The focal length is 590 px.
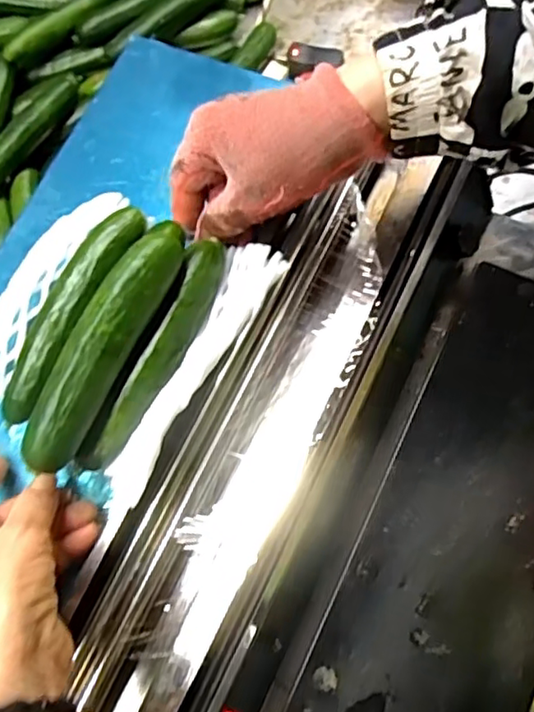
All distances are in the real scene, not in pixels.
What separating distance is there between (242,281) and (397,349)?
128 mm

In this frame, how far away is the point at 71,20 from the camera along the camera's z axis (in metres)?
0.62

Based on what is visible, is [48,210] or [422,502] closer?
[422,502]

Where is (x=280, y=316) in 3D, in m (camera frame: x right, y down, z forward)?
(0.009, -0.026, 0.392)

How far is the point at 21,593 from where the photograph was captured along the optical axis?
0.847 ft

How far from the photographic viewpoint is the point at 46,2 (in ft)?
2.16

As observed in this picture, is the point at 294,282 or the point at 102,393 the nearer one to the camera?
the point at 102,393

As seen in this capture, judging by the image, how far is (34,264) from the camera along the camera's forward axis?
14.71 inches

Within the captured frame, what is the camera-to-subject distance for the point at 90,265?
35.3 centimetres

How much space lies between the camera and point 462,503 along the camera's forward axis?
0.37 metres

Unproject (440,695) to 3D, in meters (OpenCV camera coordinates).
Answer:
(0.100, 0.195, 0.343)

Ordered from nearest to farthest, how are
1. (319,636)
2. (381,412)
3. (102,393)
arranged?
(102,393)
(319,636)
(381,412)

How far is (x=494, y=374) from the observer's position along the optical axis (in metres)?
0.40

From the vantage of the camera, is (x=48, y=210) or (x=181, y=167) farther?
(x=48, y=210)

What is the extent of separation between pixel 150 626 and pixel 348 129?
28.1cm

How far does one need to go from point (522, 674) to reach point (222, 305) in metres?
0.27

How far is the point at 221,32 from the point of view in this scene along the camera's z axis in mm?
641

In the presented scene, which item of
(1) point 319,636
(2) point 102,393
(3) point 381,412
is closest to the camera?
(2) point 102,393

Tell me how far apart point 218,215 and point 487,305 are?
0.20m

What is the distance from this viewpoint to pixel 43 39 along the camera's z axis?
0.61m

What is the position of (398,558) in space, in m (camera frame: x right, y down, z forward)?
(0.081, 0.125, 0.366)

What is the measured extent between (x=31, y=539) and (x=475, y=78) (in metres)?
0.30
